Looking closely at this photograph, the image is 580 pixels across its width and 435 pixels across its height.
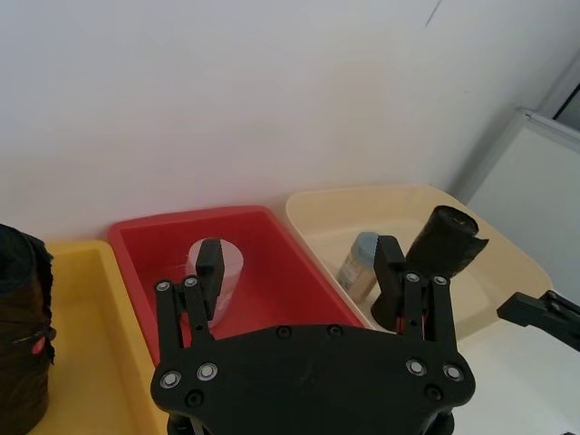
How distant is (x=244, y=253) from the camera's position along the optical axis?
0.44 m

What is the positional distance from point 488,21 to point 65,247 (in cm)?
62.4

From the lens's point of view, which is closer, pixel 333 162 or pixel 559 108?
pixel 333 162

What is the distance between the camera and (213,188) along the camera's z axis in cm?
38.7

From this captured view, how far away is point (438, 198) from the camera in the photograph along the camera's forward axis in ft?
2.14

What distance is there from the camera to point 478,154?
0.94 metres

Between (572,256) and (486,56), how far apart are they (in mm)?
602

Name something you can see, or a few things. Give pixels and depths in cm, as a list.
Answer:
- cream bin (508, 272): 61.0 cm
- blue-lidded jar (361, 262): 41.9 cm

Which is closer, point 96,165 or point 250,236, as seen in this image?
point 96,165

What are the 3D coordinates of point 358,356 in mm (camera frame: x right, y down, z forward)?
(21, 41, 107)

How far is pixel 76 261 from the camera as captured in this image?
30.6 centimetres

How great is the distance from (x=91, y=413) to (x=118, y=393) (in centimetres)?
2.3

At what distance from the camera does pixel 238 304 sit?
0.40 metres

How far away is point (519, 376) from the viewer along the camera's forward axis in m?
0.52

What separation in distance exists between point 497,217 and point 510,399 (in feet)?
2.09

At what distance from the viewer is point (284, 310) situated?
0.41 metres

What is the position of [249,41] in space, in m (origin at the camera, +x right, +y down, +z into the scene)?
(-0.034, -0.154, 0.307)

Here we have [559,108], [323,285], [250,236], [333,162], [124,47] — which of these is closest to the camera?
[124,47]
